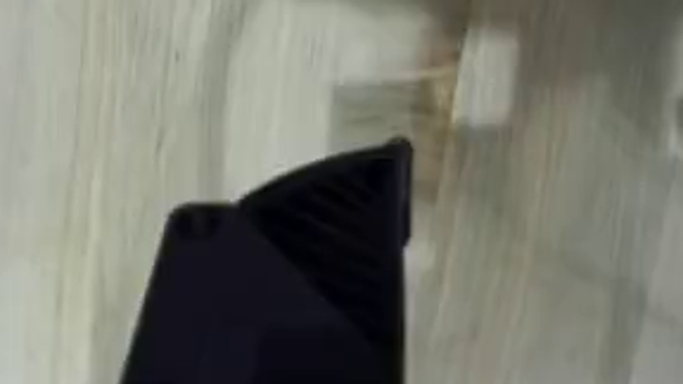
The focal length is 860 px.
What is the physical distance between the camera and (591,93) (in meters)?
0.34

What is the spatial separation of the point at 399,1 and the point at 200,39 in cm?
8.5

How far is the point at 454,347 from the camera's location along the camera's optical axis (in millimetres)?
362

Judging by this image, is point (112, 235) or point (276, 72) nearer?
point (276, 72)

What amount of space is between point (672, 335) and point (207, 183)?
0.661 feet

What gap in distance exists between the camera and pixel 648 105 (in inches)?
13.05

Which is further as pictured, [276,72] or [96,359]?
[96,359]

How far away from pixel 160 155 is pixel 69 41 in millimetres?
61

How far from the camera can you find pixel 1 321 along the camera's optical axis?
1.315ft

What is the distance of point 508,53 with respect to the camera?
339 millimetres

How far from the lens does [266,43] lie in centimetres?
35.7

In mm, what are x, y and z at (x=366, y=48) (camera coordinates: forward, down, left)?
(349, -59, -10)

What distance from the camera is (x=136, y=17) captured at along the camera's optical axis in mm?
365

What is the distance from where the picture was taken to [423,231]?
14.06 inches

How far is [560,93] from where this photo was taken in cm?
33.7

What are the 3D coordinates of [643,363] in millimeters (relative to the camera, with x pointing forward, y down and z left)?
(349, 70, -123)

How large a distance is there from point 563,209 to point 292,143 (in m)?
0.11

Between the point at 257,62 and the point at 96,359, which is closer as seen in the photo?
the point at 257,62

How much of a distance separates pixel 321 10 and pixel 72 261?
15.5 centimetres

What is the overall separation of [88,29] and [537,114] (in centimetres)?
19.1

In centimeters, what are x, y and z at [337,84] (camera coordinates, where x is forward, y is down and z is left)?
(35.4, -4.5, 0.1)
